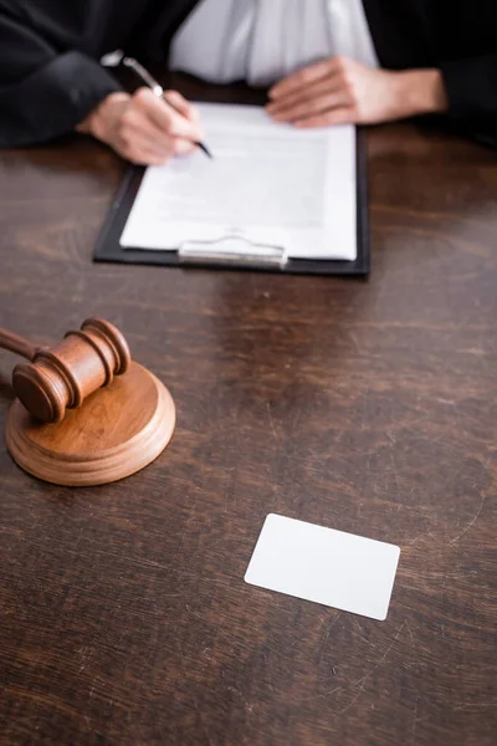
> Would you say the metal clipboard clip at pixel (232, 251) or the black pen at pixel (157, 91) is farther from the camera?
The black pen
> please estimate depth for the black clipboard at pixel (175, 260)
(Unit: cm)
Approximately 103.8 centimetres
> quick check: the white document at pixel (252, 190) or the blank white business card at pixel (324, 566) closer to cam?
The blank white business card
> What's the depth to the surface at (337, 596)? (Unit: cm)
Approximately 81.6 centimetres
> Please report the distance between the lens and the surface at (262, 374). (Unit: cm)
Approximately 94.0 centimetres
